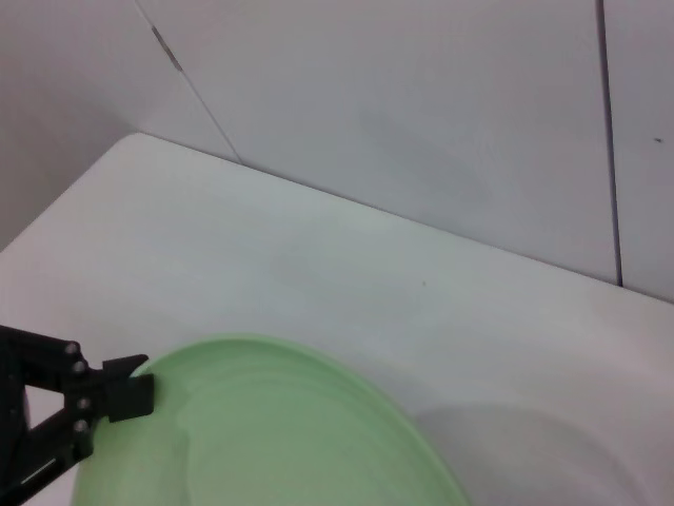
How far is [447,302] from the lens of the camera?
0.460 m

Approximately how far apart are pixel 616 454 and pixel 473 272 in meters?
0.158

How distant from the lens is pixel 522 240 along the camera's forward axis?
44.4 centimetres

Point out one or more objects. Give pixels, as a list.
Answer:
- plate (284, 432)

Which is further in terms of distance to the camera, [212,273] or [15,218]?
[15,218]

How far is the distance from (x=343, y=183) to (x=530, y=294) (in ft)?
0.612

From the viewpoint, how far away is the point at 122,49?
0.587 meters

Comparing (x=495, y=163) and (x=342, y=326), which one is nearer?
(x=495, y=163)

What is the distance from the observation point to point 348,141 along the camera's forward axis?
479mm

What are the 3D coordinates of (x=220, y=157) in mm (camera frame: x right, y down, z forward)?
(-131, -102, 675)

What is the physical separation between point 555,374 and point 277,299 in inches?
8.88

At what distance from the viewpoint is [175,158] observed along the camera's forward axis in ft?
2.320

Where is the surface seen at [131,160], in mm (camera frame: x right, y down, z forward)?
(-245, -108, 738)

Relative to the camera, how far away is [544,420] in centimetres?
38.3

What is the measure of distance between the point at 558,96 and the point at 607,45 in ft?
0.136

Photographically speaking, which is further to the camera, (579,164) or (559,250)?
(559,250)

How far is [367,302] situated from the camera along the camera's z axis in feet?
1.594

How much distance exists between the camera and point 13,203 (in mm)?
1072
